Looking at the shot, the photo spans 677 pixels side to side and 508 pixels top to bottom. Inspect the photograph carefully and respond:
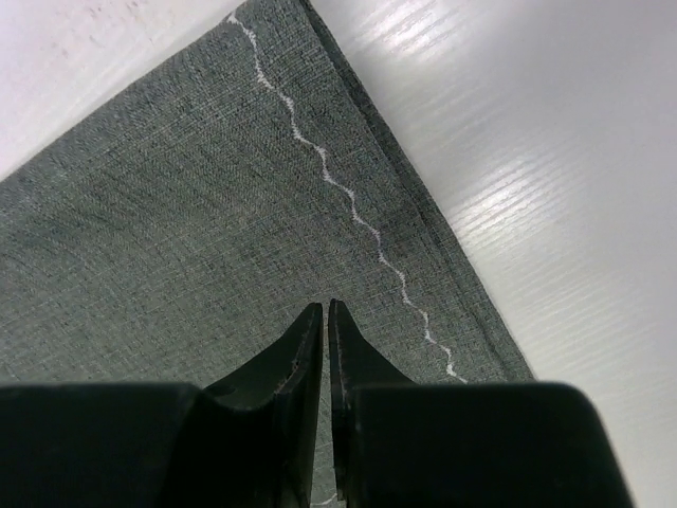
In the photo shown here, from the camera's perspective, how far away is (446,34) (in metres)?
0.160

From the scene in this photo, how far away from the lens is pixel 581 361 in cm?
19.9

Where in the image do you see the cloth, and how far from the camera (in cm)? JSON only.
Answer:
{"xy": [190, 212], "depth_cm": 18.2}

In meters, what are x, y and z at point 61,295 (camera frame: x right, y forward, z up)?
(-0.138, 0.206, -0.018)

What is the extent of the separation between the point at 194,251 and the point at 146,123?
5.8 cm

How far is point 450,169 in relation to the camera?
0.576ft

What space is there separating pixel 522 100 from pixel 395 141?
2.10 inches

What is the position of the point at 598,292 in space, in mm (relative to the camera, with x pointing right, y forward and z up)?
(116, 188, -15)

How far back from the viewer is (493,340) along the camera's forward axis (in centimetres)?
19.3

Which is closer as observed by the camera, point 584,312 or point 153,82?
point 153,82

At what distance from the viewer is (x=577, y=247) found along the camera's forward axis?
18.2cm

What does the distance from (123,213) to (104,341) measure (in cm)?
7.3

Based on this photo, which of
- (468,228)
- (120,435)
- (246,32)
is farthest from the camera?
(468,228)

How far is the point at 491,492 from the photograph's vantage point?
0.029 meters

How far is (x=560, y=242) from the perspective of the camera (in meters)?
0.181

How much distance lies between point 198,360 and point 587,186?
19.6cm

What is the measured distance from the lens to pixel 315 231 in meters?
0.183

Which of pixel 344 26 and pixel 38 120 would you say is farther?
pixel 38 120
